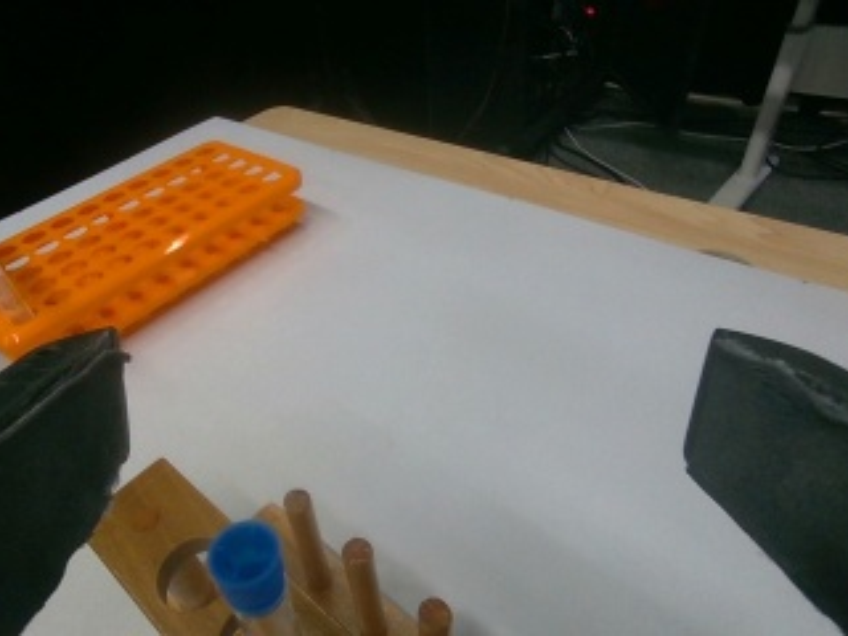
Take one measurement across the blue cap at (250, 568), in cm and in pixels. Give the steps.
Actual size ≈ 1.6 cm
Edge pixels: (212, 575), (282, 563)
Size in pixels = √((282 − 212)² + (575 − 563)²) = 71 px
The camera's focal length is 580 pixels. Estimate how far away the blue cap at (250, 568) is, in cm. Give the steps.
Depth = focal length × actual size ÷ size in pixels = 580 × 1.6 ÷ 71 = 13.1 cm
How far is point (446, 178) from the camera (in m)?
0.54
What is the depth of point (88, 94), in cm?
116.9
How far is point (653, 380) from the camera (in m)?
0.31
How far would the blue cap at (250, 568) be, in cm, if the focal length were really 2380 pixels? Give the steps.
Depth = focal length × actual size ÷ size in pixels = 2380 × 1.6 ÷ 71 = 53.6 cm
